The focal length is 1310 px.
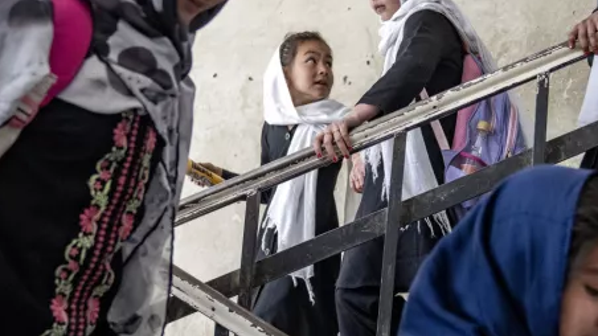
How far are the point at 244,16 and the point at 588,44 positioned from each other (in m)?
3.23

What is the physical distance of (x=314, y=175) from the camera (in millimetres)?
4539

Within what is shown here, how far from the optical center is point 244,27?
606cm

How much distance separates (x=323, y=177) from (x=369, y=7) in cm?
153

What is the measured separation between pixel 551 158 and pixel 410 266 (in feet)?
2.49

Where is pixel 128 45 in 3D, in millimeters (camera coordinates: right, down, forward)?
(-235, -170, 1826)

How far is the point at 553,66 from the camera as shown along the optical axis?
2.99 m

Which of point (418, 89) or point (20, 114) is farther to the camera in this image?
point (418, 89)

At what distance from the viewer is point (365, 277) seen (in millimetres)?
3746

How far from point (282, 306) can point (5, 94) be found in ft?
8.26

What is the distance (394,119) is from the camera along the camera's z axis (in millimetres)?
3028

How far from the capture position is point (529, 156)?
10.2ft

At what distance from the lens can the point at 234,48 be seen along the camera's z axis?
6064 millimetres

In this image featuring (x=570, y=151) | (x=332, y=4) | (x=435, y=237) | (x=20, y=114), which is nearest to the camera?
(x=20, y=114)

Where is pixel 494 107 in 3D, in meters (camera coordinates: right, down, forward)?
(0.61, -0.19, 4.06)

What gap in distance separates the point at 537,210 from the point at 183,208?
4.86 ft

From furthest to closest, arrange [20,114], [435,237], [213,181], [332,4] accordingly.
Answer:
[332,4], [213,181], [435,237], [20,114]

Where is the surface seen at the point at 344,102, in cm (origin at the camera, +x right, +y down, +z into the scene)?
(20, -29, 578)

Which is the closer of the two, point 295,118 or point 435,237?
point 435,237

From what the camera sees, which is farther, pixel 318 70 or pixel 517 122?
pixel 318 70

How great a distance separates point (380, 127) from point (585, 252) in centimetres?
149

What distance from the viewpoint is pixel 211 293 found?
2790 millimetres

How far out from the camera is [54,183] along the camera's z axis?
69.7 inches
